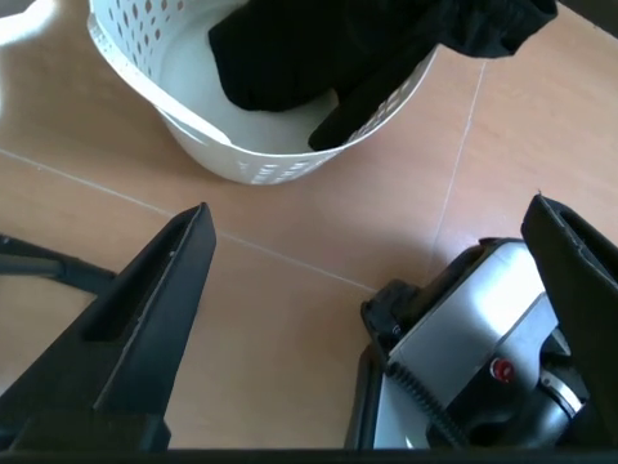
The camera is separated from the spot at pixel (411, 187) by 85.8 cm.
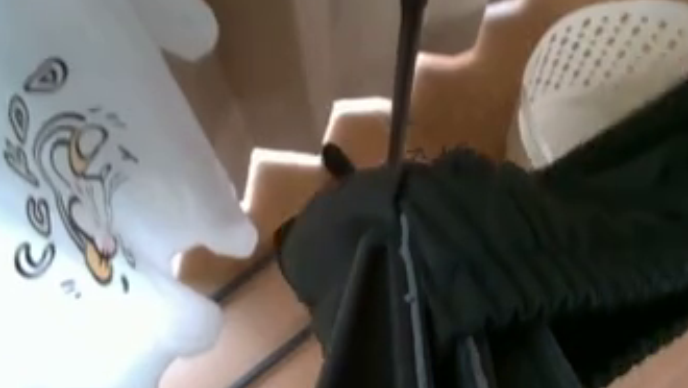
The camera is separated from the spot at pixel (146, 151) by 68.5 cm.
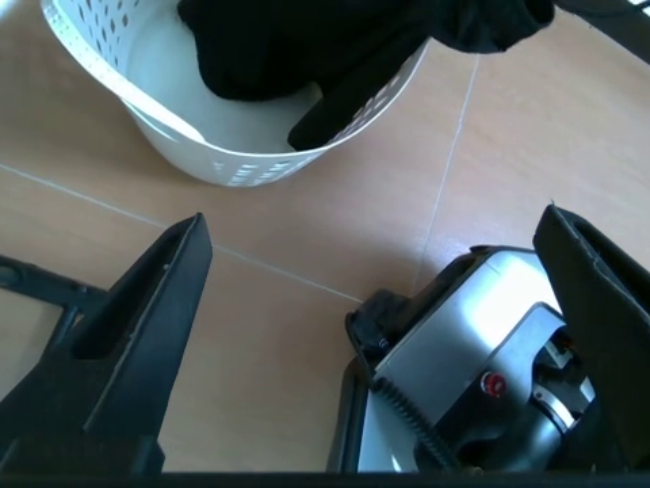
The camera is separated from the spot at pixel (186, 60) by 72.8 cm.
